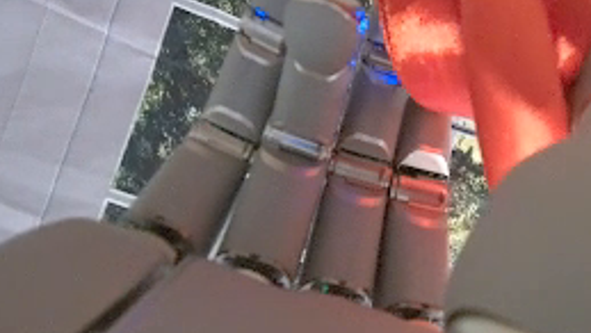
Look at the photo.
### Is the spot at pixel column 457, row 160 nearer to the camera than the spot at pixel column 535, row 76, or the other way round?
That's the spot at pixel column 535, row 76.

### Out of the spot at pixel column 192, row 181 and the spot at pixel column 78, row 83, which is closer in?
The spot at pixel column 192, row 181 sits closer.

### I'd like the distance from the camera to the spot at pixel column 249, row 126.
About 0.115 m from the camera.

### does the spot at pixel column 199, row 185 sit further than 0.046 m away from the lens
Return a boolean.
True

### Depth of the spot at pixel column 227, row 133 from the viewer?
About 0.115 m from the camera.

